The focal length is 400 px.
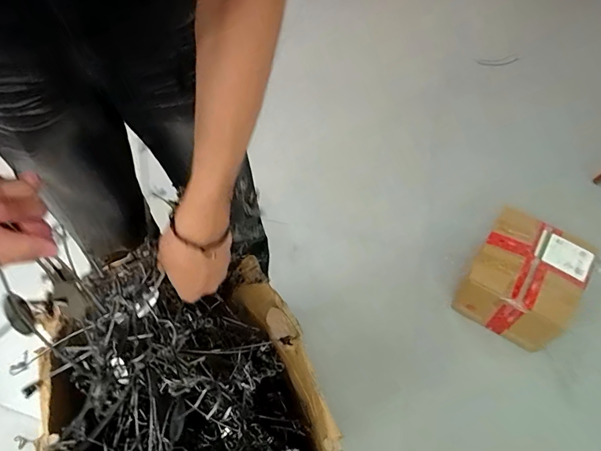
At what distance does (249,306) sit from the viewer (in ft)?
2.241

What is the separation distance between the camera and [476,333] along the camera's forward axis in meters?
1.181

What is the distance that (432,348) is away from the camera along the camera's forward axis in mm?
1175

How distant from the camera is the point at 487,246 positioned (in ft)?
3.646

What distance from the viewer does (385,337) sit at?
1225mm

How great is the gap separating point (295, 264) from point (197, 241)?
1.006 m

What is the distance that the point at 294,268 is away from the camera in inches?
53.68

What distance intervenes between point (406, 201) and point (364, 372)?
600 millimetres

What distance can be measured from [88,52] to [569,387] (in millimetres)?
1331

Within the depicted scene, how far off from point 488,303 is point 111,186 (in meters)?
0.967

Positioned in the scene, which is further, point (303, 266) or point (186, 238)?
point (303, 266)

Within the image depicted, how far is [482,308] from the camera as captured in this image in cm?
111.3

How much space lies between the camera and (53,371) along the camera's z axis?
552 mm

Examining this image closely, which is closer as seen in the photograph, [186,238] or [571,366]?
[186,238]

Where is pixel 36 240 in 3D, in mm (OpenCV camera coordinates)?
(-212, 12, 309)

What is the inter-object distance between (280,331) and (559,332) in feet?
2.642

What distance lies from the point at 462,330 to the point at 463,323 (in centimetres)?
2.1

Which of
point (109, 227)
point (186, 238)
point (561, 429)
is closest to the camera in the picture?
point (186, 238)

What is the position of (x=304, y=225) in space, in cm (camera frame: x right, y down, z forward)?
(1.2, 0.1, 149.0)

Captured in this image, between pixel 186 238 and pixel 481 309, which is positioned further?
pixel 481 309

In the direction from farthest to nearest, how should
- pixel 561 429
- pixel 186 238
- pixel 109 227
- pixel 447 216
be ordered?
1. pixel 447 216
2. pixel 561 429
3. pixel 109 227
4. pixel 186 238

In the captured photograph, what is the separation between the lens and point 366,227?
1.480 meters

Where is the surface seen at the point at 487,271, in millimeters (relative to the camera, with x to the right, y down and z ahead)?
(478, 118, 1064)
